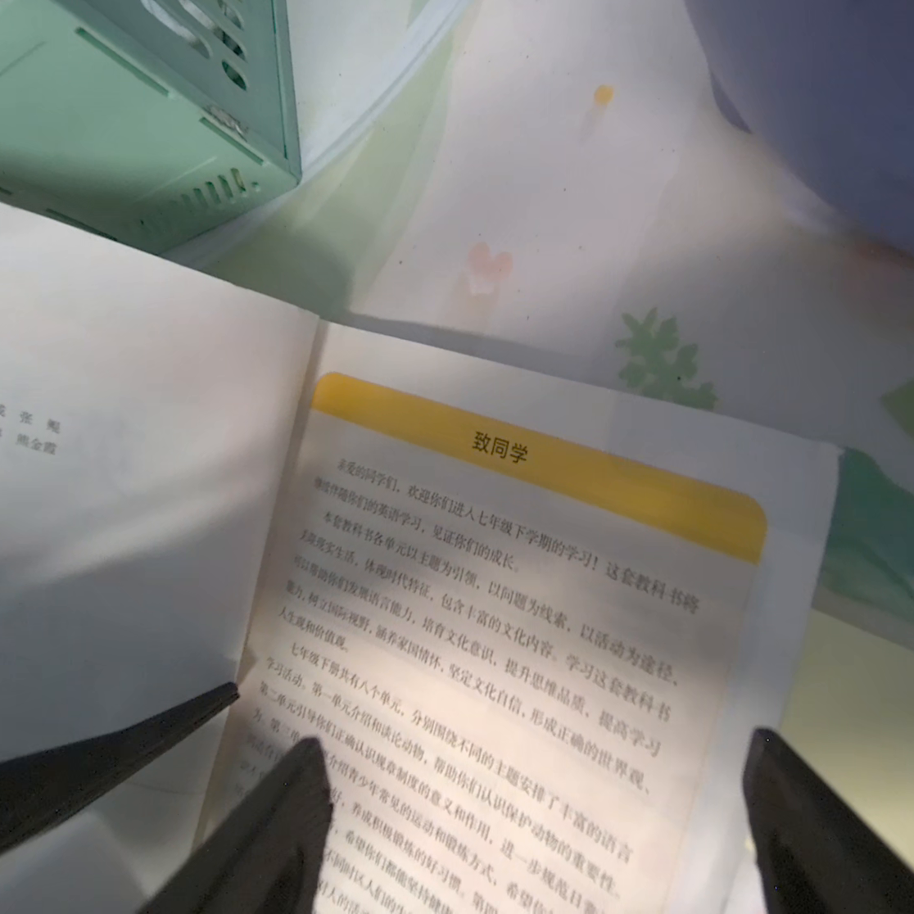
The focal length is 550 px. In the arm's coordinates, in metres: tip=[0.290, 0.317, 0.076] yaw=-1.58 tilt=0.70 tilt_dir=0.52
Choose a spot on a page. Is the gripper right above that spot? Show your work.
Page: pixel (14, 404)
Spot straight below the gripper: (610, 661)
Error right in the picture ≈ -0.147 m
Error up in the picture ≈ 0.065 m
Picture right, in the arm's axes = (cos(yaw), sin(yaw)) = (cos(-1.58), sin(-1.58)) = (-0.009, -1.000)
Picture up, in the arm's axes = (-sin(yaw), cos(yaw)) = (1.000, -0.009)
Move = error right * picture right + error up * picture up = -0.147 * (-0.009, -1.000) + 0.065 * (1.000, -0.009) = (0.066, 0.146) m
Target = tip + move = (0.290, 0.317) + (0.066, 0.146) = (0.356, 0.463) m
Distance to move = sqrt(0.066^2 + 0.146^2) = 0.160 m
Lined up (within 0.02 m)? 0.160 >= 0.02, so no
